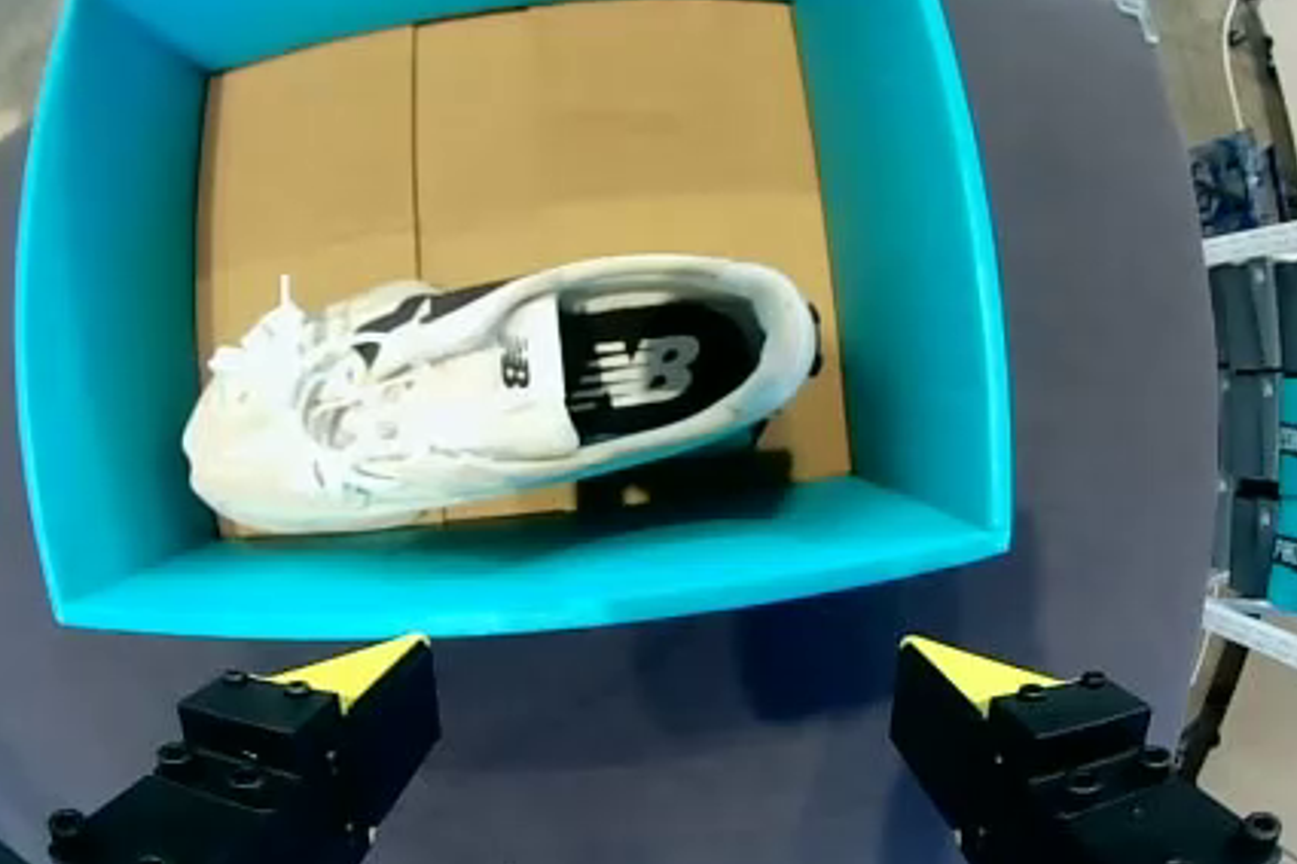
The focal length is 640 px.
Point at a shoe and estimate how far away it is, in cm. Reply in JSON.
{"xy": [376, 410], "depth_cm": 21.8}
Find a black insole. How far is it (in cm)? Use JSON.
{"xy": [648, 367], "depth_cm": 26.7}
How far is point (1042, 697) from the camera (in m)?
0.072
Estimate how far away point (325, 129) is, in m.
0.293
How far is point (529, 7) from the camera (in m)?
0.298
